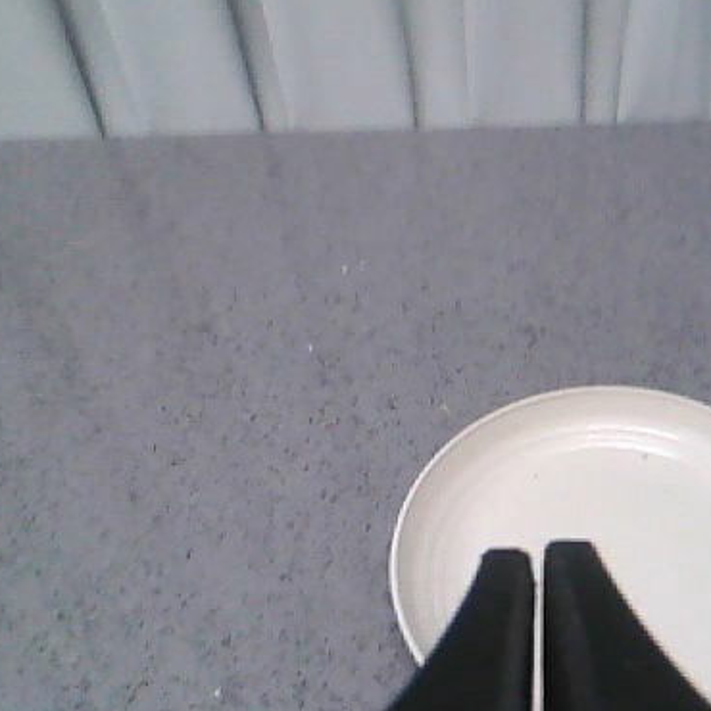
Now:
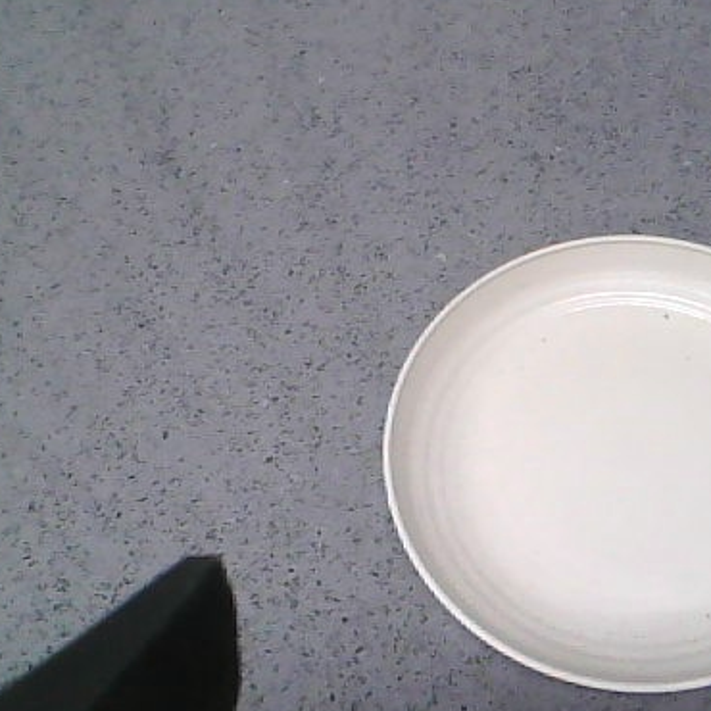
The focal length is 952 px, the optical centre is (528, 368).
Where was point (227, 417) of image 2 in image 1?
[246, 541]
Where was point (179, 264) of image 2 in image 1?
[211, 412]
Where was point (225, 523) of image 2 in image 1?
[240, 631]
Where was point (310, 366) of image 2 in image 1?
[324, 497]
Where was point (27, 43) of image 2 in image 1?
[91, 238]
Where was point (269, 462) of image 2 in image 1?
[284, 578]
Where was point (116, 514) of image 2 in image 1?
[139, 622]
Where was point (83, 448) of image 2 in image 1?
[112, 567]
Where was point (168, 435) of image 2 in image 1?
[191, 555]
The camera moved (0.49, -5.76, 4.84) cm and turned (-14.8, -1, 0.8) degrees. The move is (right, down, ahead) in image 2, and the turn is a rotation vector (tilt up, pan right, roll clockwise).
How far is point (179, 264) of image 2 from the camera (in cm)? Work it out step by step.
Same point in image 1: (211, 412)
Lens distortion: small
Without the rotation = (211, 412) rotated by (14.8, 1, -0.8) degrees = (222, 168)
Disparity in y = 168 - 264 = -96 px
Pixels from centre = 168 - 368 = -200 px
Depth = (focal length * move down - pixels from centre * move ahead) / disparity = (952 * (-5.76) - (-200) * 4.84) / (-96) = (-5483.52 - (-968)) / (-96) = -4515.52 / (-96) = 47.0 cm
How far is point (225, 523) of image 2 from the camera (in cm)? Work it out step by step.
Same point in image 1: (240, 631)
Lens distortion: small
Without the rotation = (240, 631) rotated by (14.8, 1, -0.8) degrees = (270, 382)
Disparity in y = 382 - 523 = -141 px
Pixels from centre = 382 - 368 = 14 px
Depth = (focal length * move down - pixels from centre * move ahead) / disparity = (952 * (-5.76) - 14 * 4.84) / (-141) = (-5483.52 - 67.76) / (-141) = -5551.28 / (-141) = 39.4 cm
